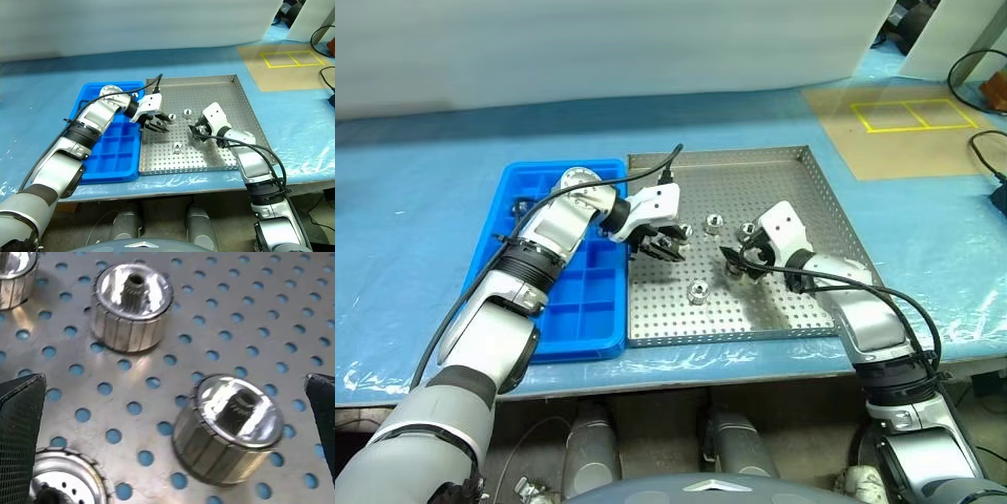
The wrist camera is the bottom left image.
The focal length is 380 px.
Looking at this photo, would you say the spot at pixel (296, 364) is nearer to the camera than the spot at pixel (145, 381)? Yes or no? -> No
What's the camera depth reading for the loose rollers at (133, 307)? -> Roughly 0.162 m.
Report the depth value at the spot at pixel (147, 365). -> 0.177 m, roughly.
Estimate the camera's range to the spot at pixel (174, 323). -> It's 0.194 m away.
Depth of the spot at pixel (57, 381) from the viewer? -> The depth is 0.162 m.
Camera distance of the spot at pixel (58, 430)? -> It's 0.152 m away.
Quick one: depth of the spot at pixel (157, 396)? -> It's roughly 0.171 m from the lens.
distance from the loose rollers at (133, 307) to the spot at pixel (174, 323)? -> Around 0.037 m, point to point.
